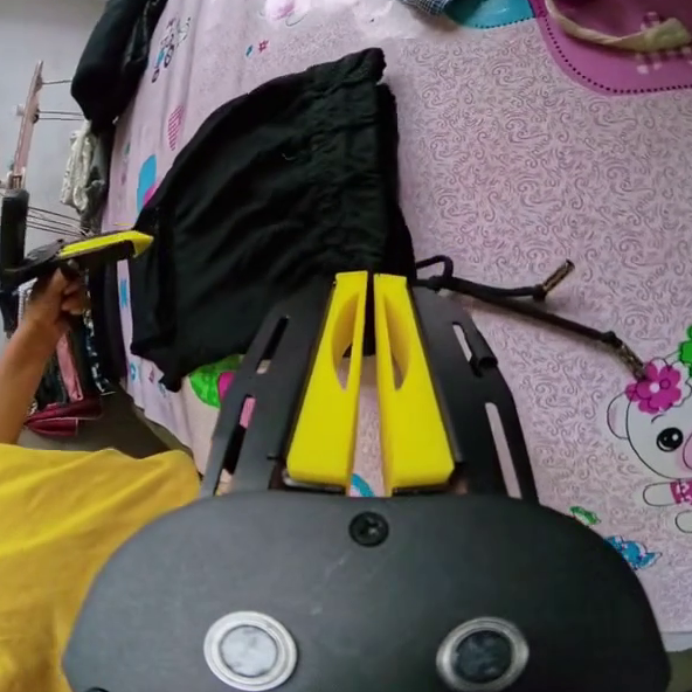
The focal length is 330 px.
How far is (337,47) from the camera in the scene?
0.588 feet

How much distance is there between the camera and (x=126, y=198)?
0.592 m

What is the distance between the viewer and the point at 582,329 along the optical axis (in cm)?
13.1

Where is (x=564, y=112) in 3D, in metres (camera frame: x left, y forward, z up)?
(-0.108, 0.109, 0.108)

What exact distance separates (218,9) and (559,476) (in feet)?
2.072

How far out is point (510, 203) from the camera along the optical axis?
0.462 feet

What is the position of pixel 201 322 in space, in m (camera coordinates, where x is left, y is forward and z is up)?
(0.152, 0.328, 0.020)

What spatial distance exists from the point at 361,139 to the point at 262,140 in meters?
0.097

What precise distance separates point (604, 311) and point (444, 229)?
0.312 ft

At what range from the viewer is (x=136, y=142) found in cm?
53.0

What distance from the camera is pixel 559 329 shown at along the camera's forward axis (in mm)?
140

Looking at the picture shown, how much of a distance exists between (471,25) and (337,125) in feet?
0.353

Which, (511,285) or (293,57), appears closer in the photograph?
(511,285)

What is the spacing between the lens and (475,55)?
12.5 cm

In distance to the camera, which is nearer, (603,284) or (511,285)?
(603,284)

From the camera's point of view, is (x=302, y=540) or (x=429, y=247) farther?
(x=429, y=247)

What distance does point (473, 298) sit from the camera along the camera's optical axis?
0.164 m

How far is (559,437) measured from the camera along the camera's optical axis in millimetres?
150

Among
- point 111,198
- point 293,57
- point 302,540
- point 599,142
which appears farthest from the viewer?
point 111,198

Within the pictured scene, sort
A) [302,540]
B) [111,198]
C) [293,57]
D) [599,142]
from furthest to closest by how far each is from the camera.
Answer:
1. [111,198]
2. [293,57]
3. [599,142]
4. [302,540]

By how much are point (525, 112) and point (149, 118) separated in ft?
2.229

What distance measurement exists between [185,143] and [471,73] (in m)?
0.388

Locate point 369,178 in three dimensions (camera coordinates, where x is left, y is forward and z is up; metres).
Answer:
(-0.013, 0.171, 0.096)
